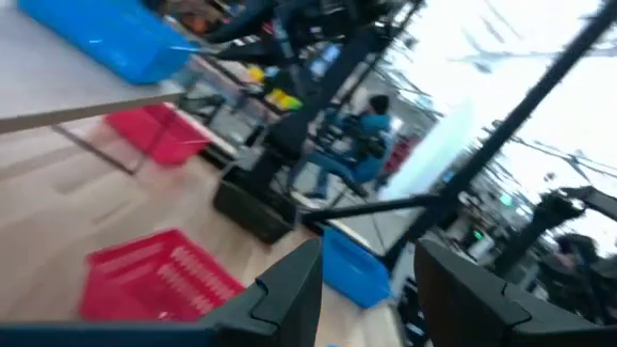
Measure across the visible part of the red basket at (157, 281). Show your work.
Actual size ≈ 12.5 cm
Opposite edges: (88, 275), (229, 275)
Apparent size = 229 − 88 = 141 px
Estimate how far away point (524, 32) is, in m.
3.323
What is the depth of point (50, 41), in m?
0.318
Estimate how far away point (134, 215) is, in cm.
43.7
